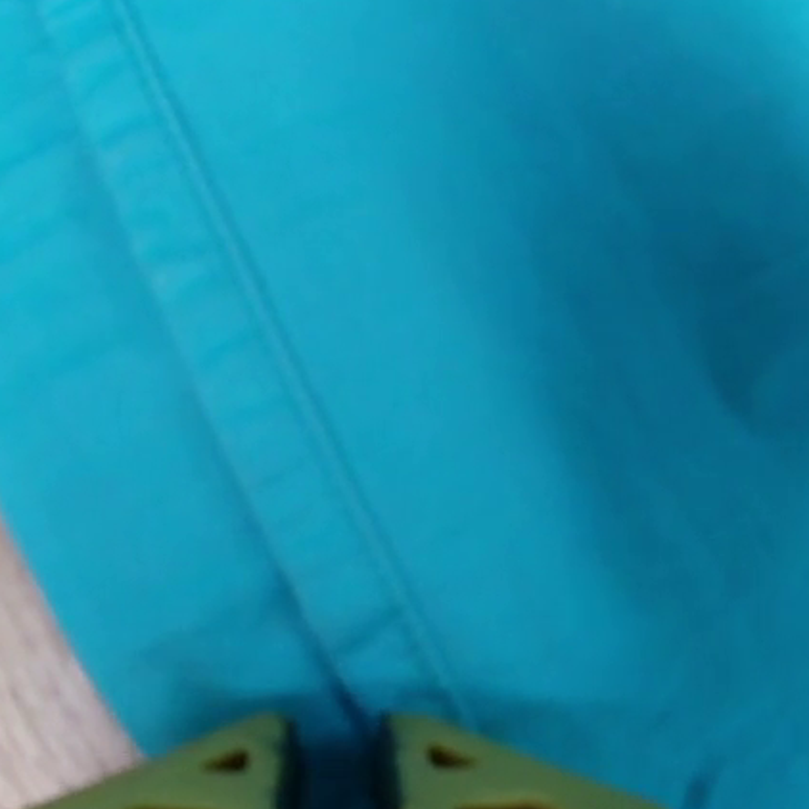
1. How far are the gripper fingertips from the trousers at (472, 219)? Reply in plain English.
Measured from the fingertips, the trousers at (472, 219) is 7 centimeters away.
